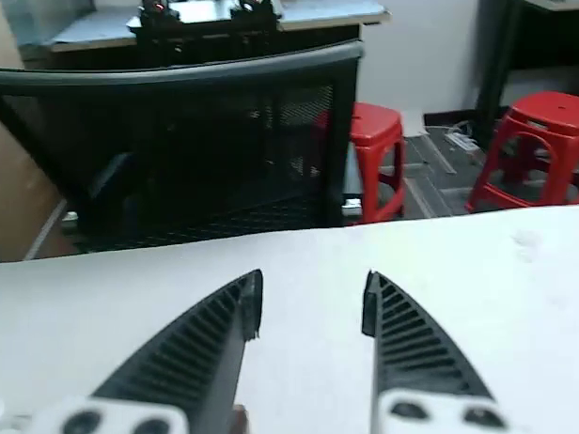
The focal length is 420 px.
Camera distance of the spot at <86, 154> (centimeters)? 57.0 cm from the camera.
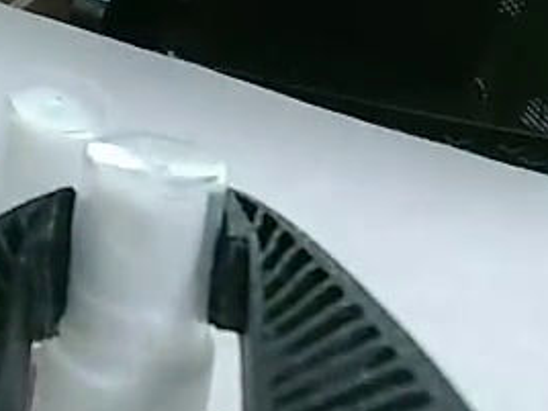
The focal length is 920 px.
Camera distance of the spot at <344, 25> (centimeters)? 57.6 cm from the camera.
